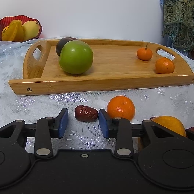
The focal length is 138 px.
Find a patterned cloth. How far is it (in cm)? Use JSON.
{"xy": [190, 9], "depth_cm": 57.1}
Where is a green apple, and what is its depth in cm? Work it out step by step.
Pixel: (76, 57)
Endpoints: (58, 55), (93, 55)
Span in the image = 93 − 58 = 35 px
Real span ≈ 5.8 cm
Distance from the camera = focal length × real span ÷ span in the image = 138 × 5.8 ÷ 35 = 22.9 cm
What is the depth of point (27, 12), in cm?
59.9
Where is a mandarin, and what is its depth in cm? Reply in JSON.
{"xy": [121, 108], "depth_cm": 15.7}
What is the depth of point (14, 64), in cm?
29.9
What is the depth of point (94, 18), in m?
0.67
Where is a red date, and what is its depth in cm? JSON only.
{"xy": [86, 116], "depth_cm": 15.1}
